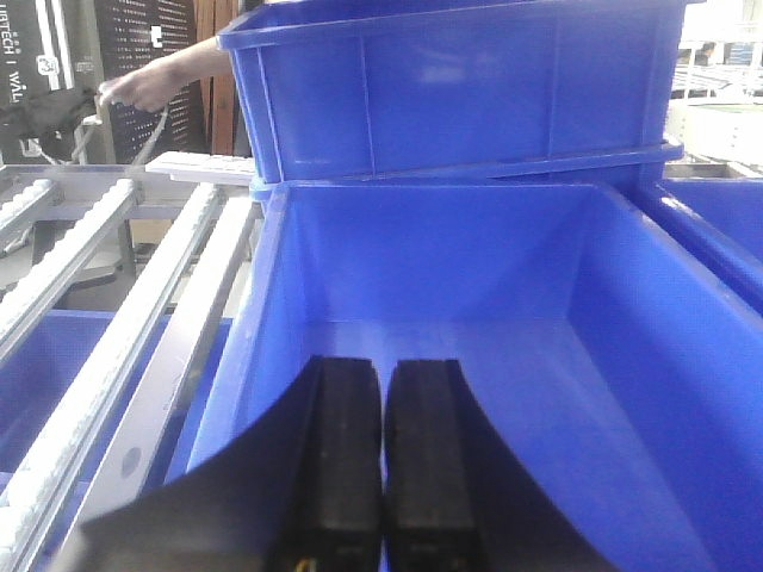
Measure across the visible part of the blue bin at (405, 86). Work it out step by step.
Actual size ≈ 43.0 cm
Opposite edges: (239, 93), (672, 76)
Size in pixels = sqrt((672 - 239)^2 + (93 - 76)^2) = 433 px
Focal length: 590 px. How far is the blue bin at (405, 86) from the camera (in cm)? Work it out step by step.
Distance = focal length * actual size / size in pixels = 590 * 43.0 / 433 = 58.6 cm
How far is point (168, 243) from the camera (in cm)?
84.4
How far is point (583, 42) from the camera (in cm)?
57.6
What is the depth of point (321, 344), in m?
0.634
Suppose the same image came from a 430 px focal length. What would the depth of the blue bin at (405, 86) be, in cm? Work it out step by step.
Distance = focal length * actual size / size in pixels = 430 * 43.0 / 433 = 42.7 cm
